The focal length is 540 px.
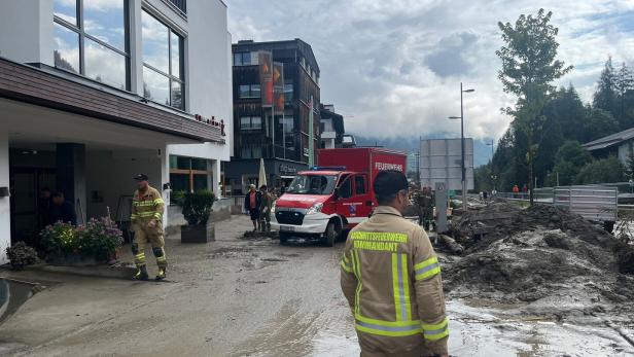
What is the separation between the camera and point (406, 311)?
3.14 meters

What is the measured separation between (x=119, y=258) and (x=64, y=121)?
10.7ft

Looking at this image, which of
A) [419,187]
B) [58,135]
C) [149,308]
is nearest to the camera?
[149,308]

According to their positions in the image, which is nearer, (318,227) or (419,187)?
(318,227)

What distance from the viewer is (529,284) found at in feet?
27.4

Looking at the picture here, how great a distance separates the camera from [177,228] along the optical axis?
17797 mm

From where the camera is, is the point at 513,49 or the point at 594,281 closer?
the point at 594,281

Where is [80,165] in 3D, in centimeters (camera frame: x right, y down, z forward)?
(-573, -32, 1298)

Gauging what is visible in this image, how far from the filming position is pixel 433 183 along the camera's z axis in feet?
62.0

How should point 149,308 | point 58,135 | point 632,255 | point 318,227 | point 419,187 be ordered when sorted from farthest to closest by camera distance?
1. point 419,187
2. point 318,227
3. point 58,135
4. point 632,255
5. point 149,308

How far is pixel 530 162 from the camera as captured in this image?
79.2 feet

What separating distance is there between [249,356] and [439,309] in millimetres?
2982

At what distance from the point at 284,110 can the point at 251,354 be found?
162 ft

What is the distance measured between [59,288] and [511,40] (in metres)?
21.8

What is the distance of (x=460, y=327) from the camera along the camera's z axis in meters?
6.46

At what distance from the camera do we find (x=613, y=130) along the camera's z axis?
7256 centimetres

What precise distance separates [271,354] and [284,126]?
4940 cm

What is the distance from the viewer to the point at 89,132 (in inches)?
461

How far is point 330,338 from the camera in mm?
6062

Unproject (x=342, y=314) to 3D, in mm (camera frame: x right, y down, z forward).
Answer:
(339, 1825, 7191)

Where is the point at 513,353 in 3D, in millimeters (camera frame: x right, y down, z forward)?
(1983, 1769, 5414)

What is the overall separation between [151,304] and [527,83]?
68.9 ft

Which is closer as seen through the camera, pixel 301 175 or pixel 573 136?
pixel 301 175
